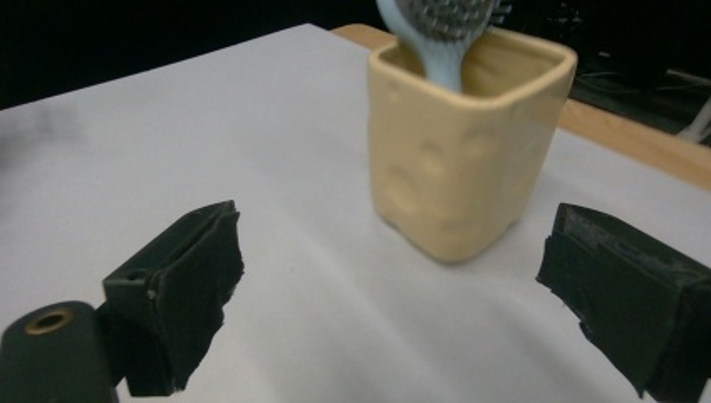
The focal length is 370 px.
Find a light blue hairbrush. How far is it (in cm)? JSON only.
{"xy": [441, 29], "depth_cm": 19.0}
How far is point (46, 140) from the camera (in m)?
0.357
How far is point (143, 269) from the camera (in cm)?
6.2
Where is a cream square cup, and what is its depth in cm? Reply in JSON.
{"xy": [463, 138], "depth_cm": 15.8}
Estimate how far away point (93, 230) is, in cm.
26.2
